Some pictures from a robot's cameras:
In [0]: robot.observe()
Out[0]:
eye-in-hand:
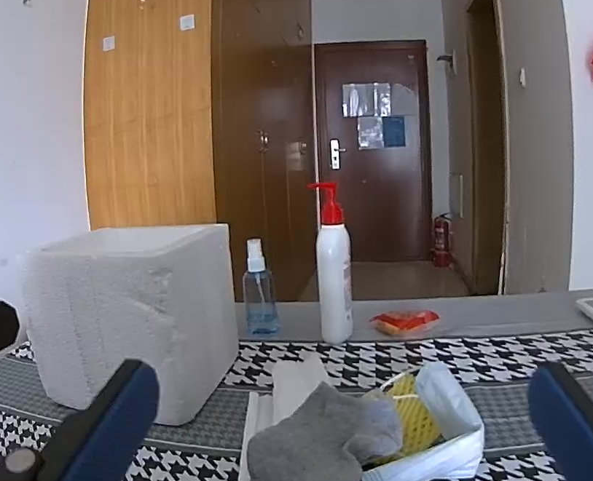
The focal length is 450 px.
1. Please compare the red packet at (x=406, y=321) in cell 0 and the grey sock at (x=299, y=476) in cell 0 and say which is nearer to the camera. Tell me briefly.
That's the grey sock.
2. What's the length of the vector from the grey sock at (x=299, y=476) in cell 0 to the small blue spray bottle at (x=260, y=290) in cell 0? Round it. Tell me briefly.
About 0.3 metres.
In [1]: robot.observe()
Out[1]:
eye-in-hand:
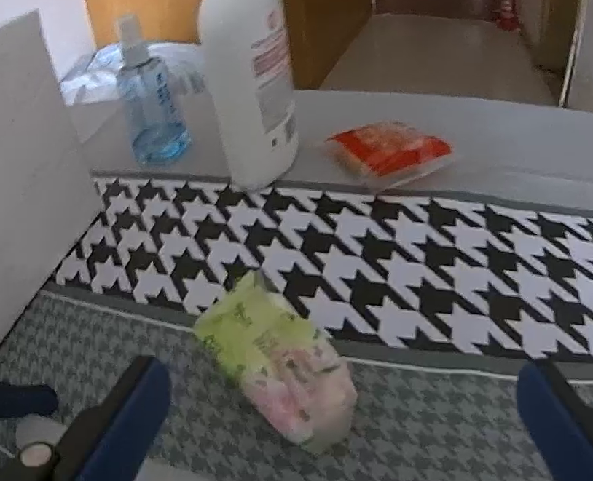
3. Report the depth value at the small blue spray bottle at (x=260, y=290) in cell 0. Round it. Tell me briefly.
0.6 metres or so.
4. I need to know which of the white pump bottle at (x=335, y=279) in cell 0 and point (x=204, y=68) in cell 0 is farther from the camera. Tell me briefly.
point (x=204, y=68) in cell 0
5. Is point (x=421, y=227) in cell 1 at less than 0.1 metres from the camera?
No.
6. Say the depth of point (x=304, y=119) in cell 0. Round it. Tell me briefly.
Its depth is about 3.6 metres.
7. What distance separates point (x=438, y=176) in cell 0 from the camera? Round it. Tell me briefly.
I'd estimate 3.9 metres.
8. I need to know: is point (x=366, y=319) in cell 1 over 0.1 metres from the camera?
Yes.
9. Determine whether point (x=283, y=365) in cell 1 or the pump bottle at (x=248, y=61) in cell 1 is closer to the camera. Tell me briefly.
Point (x=283, y=365) in cell 1 is closer.
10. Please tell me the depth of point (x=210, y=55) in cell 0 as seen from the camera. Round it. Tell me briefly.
1.5 metres.
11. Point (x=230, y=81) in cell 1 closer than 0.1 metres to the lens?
No.
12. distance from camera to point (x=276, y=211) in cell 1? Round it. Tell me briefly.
Point (x=276, y=211) in cell 1 sits about 0.3 metres away.
